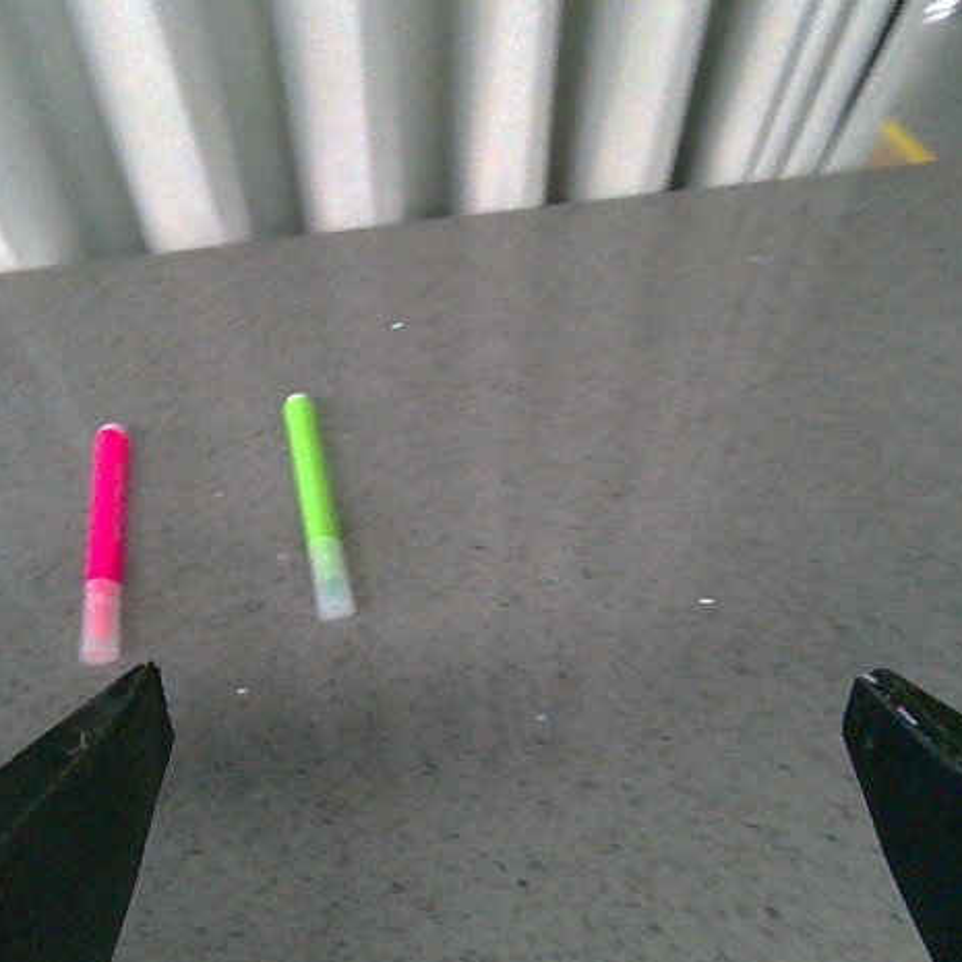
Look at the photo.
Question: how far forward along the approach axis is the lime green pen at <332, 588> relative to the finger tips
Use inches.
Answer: 8.9 in

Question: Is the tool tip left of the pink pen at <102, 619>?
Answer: no

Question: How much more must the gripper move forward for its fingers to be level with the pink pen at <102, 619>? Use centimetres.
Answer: 21.2 cm

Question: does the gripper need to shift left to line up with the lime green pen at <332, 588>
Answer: yes

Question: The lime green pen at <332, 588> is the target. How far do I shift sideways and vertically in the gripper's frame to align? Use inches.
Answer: left by 2.0 in, down by 5.8 in

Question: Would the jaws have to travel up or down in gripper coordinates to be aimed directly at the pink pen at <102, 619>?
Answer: down

